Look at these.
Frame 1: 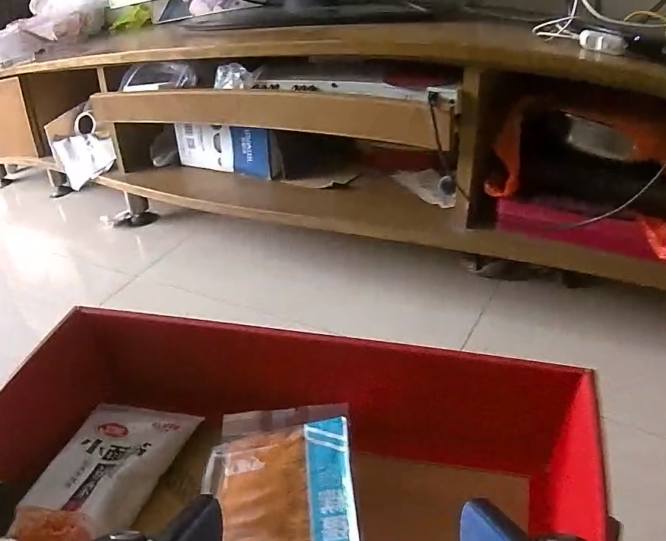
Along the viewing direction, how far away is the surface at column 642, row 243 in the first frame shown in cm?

The depth is 65 cm.

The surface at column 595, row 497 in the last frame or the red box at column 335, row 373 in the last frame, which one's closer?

Going with the surface at column 595, row 497 in the last frame.

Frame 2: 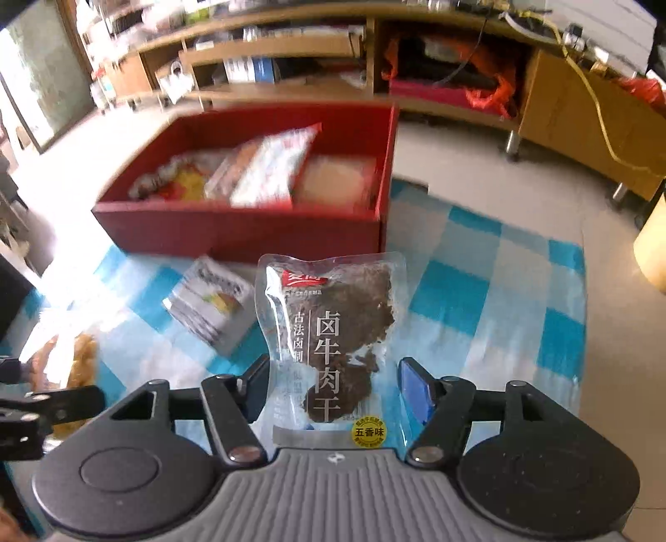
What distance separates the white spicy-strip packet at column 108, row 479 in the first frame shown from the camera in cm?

Its depth is about 24 cm.

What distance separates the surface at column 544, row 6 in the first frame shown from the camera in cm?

Roughly 89 cm from the viewpoint.

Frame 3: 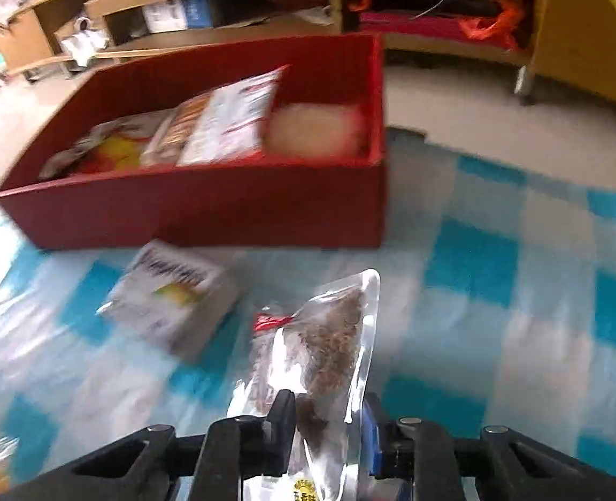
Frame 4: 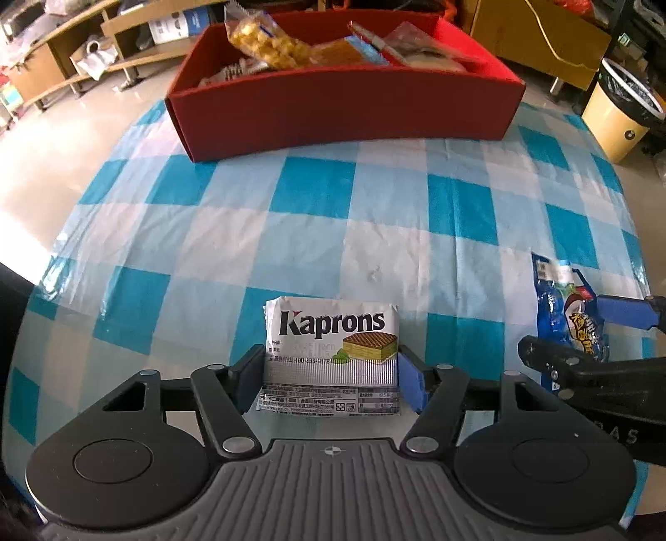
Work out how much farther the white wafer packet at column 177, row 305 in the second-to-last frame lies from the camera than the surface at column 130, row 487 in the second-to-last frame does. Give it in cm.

Just about 15 cm.

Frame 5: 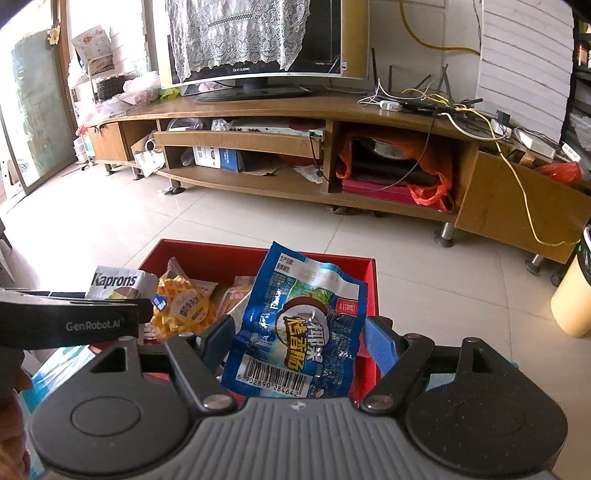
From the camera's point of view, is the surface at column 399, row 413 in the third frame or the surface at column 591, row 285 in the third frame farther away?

The surface at column 591, row 285 in the third frame is more distant.

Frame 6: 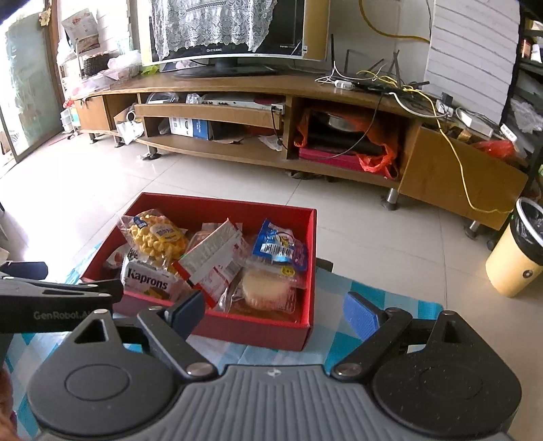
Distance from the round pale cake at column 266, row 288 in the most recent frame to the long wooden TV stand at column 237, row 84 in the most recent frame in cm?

roughly 70 cm

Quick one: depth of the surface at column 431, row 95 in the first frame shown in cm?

Its depth is about 67 cm.

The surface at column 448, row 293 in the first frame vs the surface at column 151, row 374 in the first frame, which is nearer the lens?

Should be the surface at column 151, row 374 in the first frame.

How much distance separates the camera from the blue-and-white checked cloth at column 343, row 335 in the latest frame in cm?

29 cm or so.

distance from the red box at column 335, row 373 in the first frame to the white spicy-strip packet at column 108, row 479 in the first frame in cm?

Estimated: 12 cm.

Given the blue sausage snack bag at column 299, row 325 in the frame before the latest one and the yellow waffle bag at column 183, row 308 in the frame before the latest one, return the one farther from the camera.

The yellow waffle bag is the more distant one.

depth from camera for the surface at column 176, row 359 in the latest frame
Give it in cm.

I'd say 6 cm.

